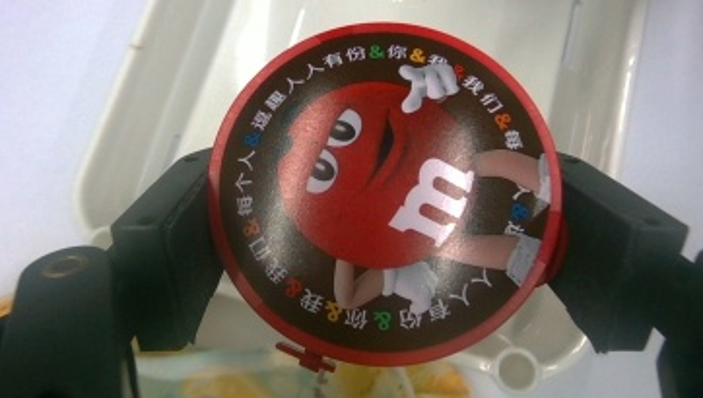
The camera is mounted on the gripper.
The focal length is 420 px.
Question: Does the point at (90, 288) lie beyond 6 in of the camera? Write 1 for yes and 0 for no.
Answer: 0

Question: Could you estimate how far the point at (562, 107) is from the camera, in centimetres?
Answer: 20.1

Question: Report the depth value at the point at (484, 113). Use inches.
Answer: 3.3

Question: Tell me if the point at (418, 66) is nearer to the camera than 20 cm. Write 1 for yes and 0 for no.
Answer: 1

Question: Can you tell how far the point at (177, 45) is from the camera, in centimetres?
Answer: 20.8

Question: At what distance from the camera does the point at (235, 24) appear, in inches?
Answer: 8.7

